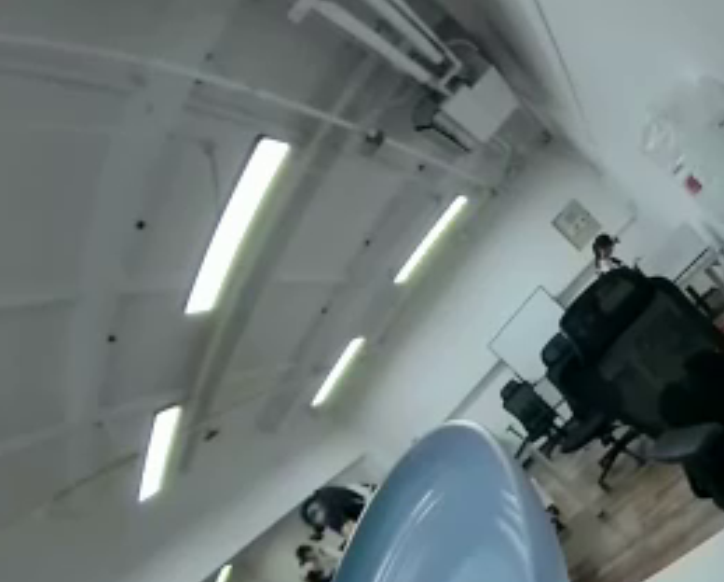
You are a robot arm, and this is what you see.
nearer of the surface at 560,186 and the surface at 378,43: The surface at 378,43.
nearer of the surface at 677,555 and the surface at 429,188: The surface at 677,555.
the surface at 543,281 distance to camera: 4.68 m.
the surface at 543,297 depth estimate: 4.66 m.
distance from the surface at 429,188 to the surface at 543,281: 1.66 m.
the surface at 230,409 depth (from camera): 5.11 m.
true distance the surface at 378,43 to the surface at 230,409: 4.14 m.
